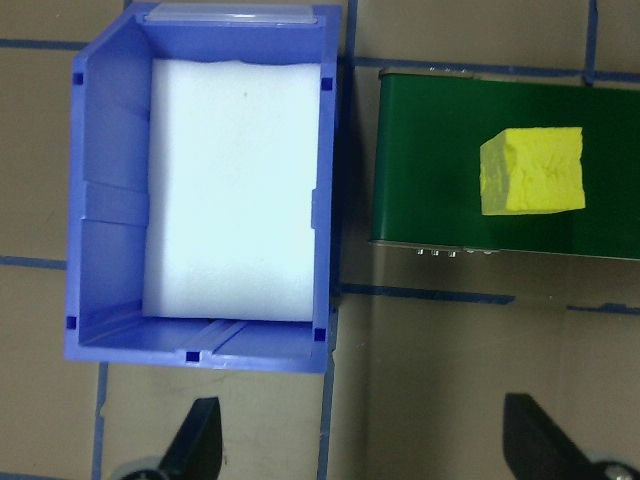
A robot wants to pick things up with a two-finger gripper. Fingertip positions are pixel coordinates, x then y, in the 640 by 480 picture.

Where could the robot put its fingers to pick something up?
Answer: [[471, 165], [586, 187]]

